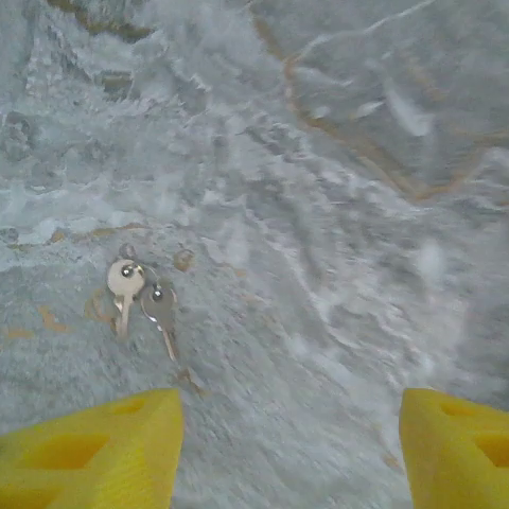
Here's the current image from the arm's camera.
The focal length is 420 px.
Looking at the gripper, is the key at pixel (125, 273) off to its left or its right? left
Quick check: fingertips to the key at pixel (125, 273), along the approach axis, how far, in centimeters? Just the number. 7.1
